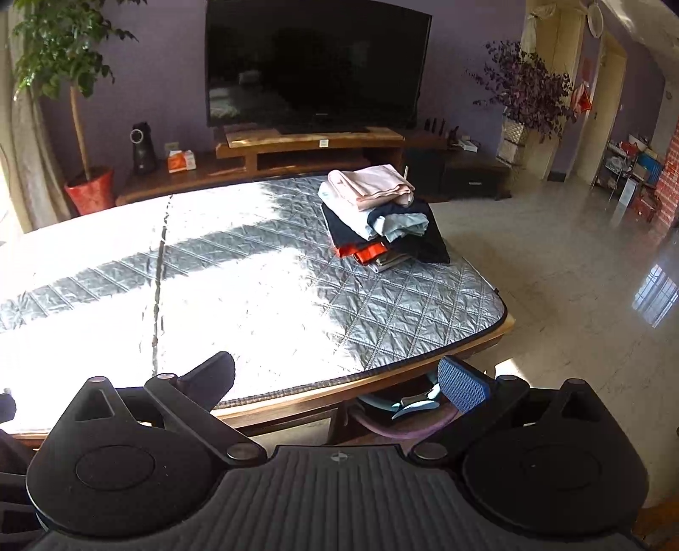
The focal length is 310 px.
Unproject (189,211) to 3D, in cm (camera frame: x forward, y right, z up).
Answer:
(72.2, -37.2, 18.3)

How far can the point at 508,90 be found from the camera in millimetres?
1578

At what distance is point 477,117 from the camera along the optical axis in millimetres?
1820

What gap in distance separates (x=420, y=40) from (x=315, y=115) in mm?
681

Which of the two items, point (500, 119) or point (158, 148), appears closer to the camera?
point (158, 148)

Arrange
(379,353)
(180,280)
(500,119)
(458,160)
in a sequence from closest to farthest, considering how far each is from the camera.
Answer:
(379,353) < (180,280) < (458,160) < (500,119)

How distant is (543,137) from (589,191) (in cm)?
198.1

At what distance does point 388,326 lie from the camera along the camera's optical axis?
1.638 feet

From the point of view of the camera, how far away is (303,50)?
1.077 m

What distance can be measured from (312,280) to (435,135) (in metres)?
1.387

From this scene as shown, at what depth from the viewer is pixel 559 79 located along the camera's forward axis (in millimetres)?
1317

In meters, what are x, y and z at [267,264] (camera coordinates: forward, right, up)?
(0.592, -0.135, 0.039)

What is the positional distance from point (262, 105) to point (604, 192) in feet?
13.732

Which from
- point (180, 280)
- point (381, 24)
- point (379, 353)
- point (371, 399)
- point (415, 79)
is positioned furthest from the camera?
point (415, 79)

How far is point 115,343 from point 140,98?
1183 millimetres

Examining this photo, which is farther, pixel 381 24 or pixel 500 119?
pixel 500 119

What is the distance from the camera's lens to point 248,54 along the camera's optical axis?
1010 millimetres

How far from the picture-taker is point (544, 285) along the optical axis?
4.324 ft

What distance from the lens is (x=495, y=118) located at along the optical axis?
1864 mm

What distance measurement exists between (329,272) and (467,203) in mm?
1533

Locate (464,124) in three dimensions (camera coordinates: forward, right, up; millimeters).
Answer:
(1831, 845, 1077)

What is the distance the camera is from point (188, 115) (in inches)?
45.05
